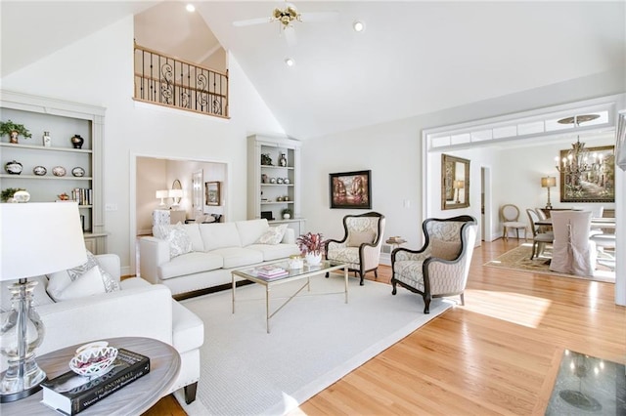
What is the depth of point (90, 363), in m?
1.220
